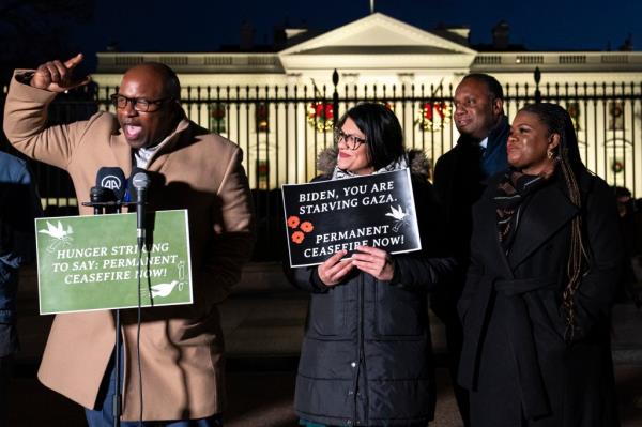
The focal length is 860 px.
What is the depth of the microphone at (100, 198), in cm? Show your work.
Opposite edges: (101, 186), (101, 214)
True size parallel to the image plane: about 8.0 cm
Size in pixels = 214 - 186 = 28 px
Depth = focal length * true size / size in pixels = 860 * 8.0 / 28 = 245.7 cm
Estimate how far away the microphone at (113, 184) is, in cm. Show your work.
Opposite edges: (116, 166), (116, 200)
True size parallel to the image plane: about 10.3 cm
Size in pixels = 200 - 166 = 34 px
Depth = focal length * true size / size in pixels = 860 * 10.3 / 34 = 260.5 cm
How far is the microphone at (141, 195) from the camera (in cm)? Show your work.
Opposite edges: (140, 170), (140, 251)
True size parallel to the image plane: about 23.0 cm
Size in pixels = 251 - 170 = 81 px
Depth = focal length * true size / size in pixels = 860 * 23.0 / 81 = 244.2 cm
